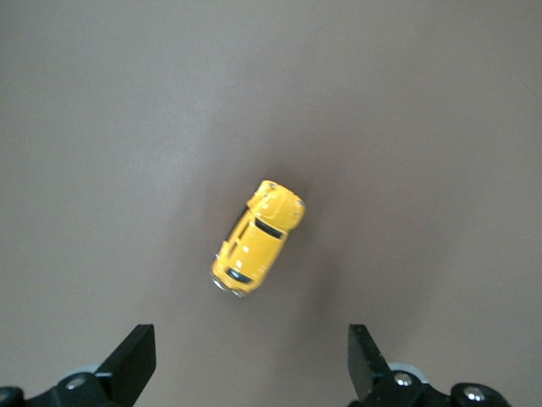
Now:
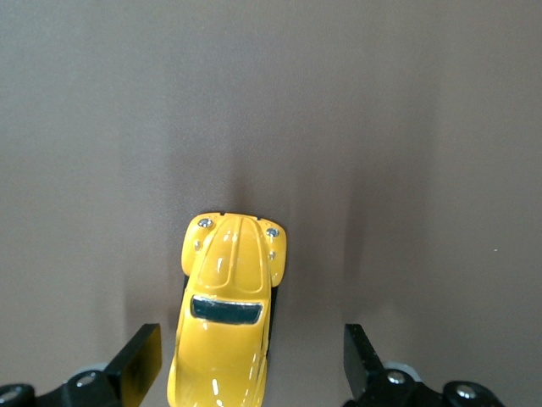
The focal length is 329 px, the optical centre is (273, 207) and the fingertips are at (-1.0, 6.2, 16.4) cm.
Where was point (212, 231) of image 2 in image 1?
[273, 191]
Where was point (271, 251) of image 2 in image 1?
[296, 211]
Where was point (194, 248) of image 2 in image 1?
[263, 195]
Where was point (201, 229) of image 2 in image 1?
[269, 188]
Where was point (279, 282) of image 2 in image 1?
[294, 228]
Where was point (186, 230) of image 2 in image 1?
[260, 184]
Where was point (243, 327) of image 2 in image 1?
[273, 238]
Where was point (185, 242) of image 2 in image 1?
[259, 190]
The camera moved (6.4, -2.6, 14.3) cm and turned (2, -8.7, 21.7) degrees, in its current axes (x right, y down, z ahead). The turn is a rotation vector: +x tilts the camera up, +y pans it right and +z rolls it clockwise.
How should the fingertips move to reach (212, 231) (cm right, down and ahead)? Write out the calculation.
Same point in image 1: (273, 191)
Lens distortion: small
Corrected for the turn = (273, 191) rotated by (-2, 8.7, -21.7) degrees = (318, 194)
Disparity in x = 318 − 212 = 106 px
Pixels from centre = 318 − 273 = 45 px
Depth = (focal length × move right − pixels from centre × move ahead) / disparity = (329 × 6.4 − 45 × 14.3) / 106 = (2105.6 − 643.5) / 106 = 1462.1 / 106 = 13.8 cm
Right of the camera = (x − centre x) × depth / focal length = (212 − 273) × 13.8 / 329 = -2.6 cm
Down from the camera = (y − centre y) × depth / focal length = (231 − 207) × 13.8 / 329 = 1.0 cm
From the fingertips = (right, down, depth) − fingertips = (-2.6, 1.0, 13.8) − (-1.0, 6.2, 16.4) = (-1.6, -5.2, -2.6) cm
Is that point where the fingertips would close? no
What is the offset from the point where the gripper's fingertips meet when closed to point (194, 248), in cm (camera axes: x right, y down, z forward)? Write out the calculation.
Same point in image 1: (263, 195)
Lens distortion: small
Corrected for the turn = (263, 195) rotated by (-2, 8.7, -21.7) degrees = (310, 201)
Disparity in x = 310 − 194 = 116 px
Pixels from centre = 310 − 273 = 37 px
Depth = (focal length × move right − pixels from centre × move ahead) / disparity = (329 × 6.4 − 37 × 14.3) / 116 = (2105.6 − 529.1) / 116 = 1576.5 / 116 = 13.6 cm
Right of the camera = (x − centre x) × depth / focal length = (194 − 273) × 13.6 / 329 = -3.3 cm
Down from the camera = (y − centre y) × depth / focal length = (248 − 207) × 13.6 / 329 = 1.7 cm
From the fingertips = (right, down, depth) − fingertips = (-3.3, 1.7, 13.6) − (-1.0, 6.2, 16.4) = (-2.3, -4.5, -2.8) cm
Is that point where the fingertips would close? no
